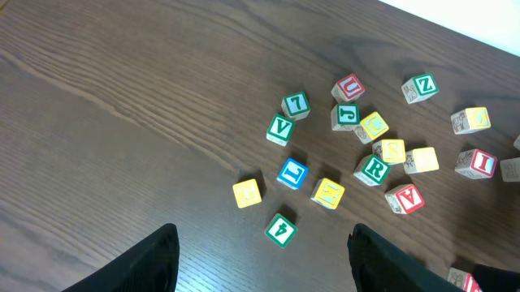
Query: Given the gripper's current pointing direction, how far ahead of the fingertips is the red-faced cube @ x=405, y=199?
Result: It's 19.8 cm.
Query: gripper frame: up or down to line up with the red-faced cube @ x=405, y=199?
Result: Go down.
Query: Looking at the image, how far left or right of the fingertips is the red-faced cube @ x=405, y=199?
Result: 18.1 cm right or so.
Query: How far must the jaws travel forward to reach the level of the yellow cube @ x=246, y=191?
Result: 20.2 cm along the approach axis.
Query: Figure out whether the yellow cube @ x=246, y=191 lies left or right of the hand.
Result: For the yellow cube @ x=246, y=191, it's left.
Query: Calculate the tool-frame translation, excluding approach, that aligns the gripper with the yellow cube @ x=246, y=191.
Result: It's 1.9 cm left and 12.4 cm down in the gripper's frame.
